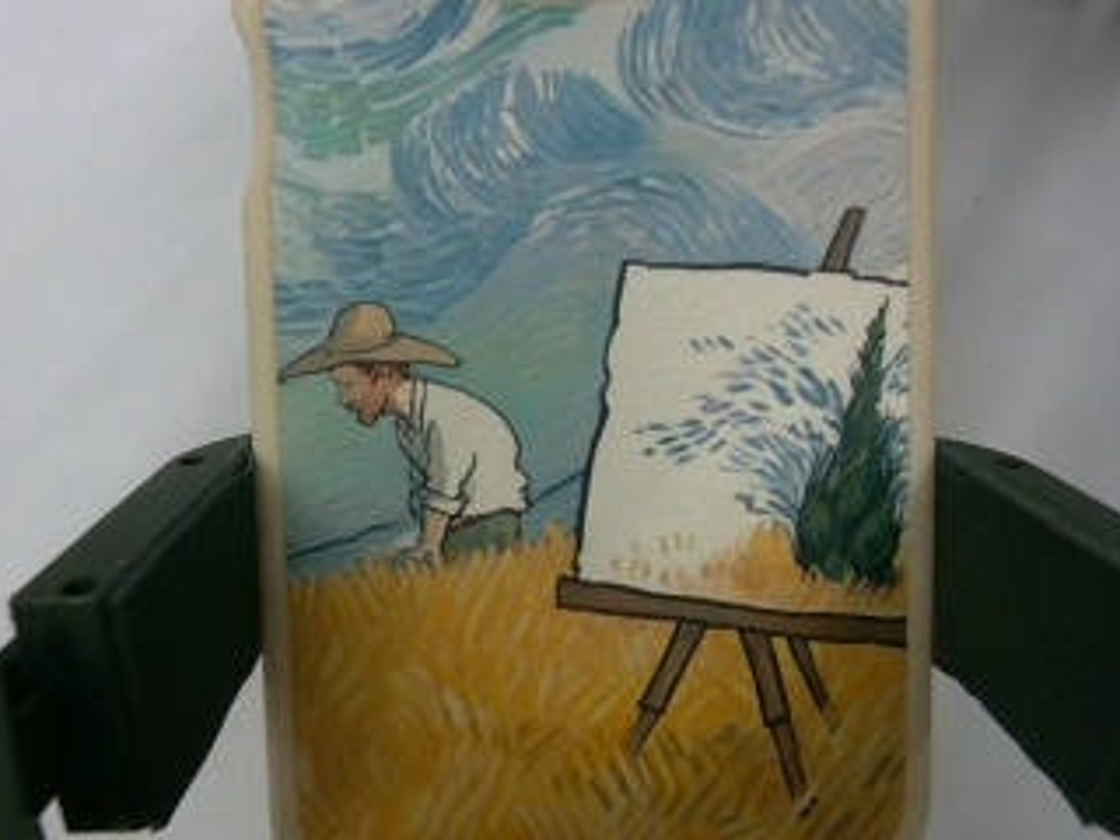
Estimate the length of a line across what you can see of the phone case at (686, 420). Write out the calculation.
Real span: about 7.2 cm
Edge pixels: (253, 420), (932, 420)
Apparent span = 932 - 253 = 679 px
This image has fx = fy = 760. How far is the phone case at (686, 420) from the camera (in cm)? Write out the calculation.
Distance from the camera = focal length * real span / apparent span = 760 * 7.2 / 679 = 8.1 cm
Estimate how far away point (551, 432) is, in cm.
7.9
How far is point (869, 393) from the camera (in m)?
0.079
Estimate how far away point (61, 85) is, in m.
0.231
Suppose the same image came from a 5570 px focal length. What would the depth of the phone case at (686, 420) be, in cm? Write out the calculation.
Distance from the camera = focal length * real span / apparent span = 5570 * 7.2 / 679 = 59.1 cm
